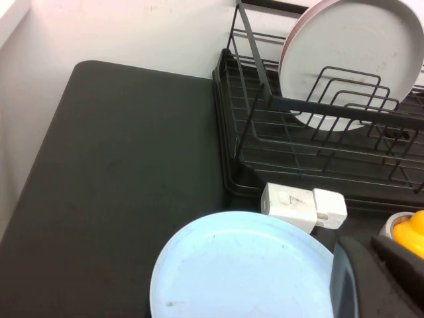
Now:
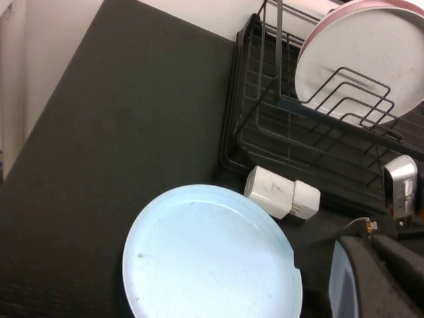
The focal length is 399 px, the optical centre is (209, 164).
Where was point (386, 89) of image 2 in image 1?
[376, 79]
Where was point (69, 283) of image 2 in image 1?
out of view
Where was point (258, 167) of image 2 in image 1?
[269, 184]
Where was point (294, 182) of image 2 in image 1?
[312, 191]
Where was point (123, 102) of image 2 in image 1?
[111, 152]
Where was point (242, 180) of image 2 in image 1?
[255, 203]
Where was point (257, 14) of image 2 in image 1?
[227, 49]
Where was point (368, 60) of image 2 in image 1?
[348, 55]
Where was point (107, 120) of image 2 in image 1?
[98, 173]
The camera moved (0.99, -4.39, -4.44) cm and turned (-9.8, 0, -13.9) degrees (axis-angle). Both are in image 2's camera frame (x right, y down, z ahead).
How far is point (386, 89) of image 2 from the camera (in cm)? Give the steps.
In image 1: (376, 79)
Lens distortion: small
With the camera's turn undone = (376, 79) rotated by (9.8, 0, 13.9) degrees = (408, 51)
Parallax in y = 51 - 89 = -38 px
Pixels from centre = 51 - 164 = -113 px
Depth = (focal length * move down - pixels from centre * move ahead) / parallax = (399 * (-4.39) - (-113) * (-4.44)) / (-38) = (-1751.61 - 501.72) / (-38) = -2253.33 / (-38) = 59.3 cm
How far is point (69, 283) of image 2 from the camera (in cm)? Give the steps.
In image 1: out of view, so can't triangulate
Depth by eye ≈ 36.7 cm
